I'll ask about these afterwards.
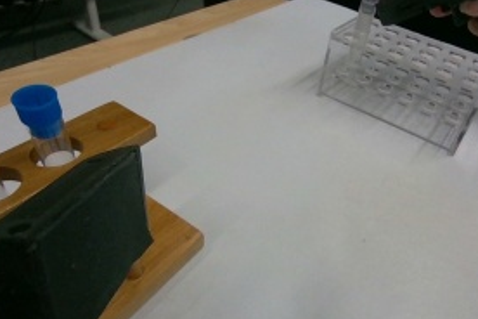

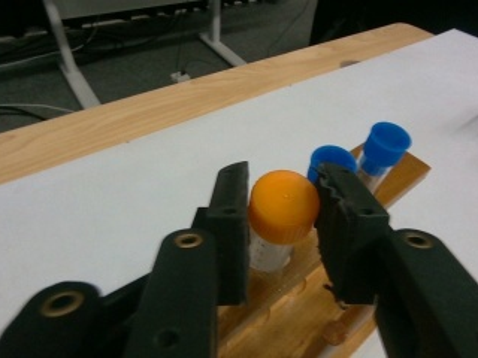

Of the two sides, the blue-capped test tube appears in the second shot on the right.
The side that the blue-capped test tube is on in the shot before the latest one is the left.
